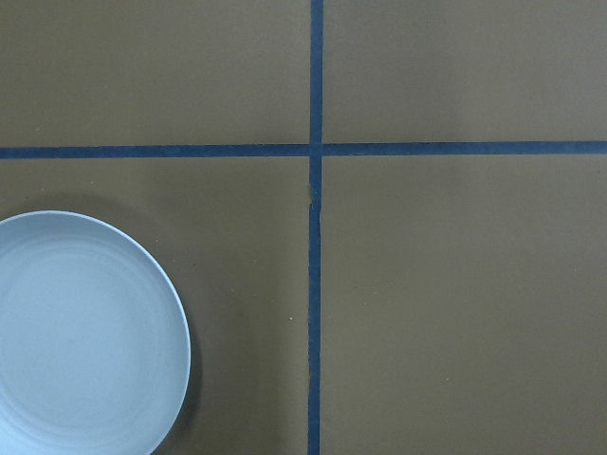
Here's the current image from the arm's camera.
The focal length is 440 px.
Question: camera to pixel (398, 246) distance pls
[m]
Answer: 0.363

Question: i need the depth for pixel (250, 114)
[m]
Answer: 0.370

Question: How far away does the blue plate @ (85, 332) sit from the point where this was shot? [m]
Answer: 0.380

Question: How far back from the lens is pixel (323, 24)? [m]
Answer: 0.364

Question: distance camera pixel (323, 35)
[m]
Answer: 0.364

Question: What's the camera's distance to pixel (568, 299)? [m]
Answer: 0.354

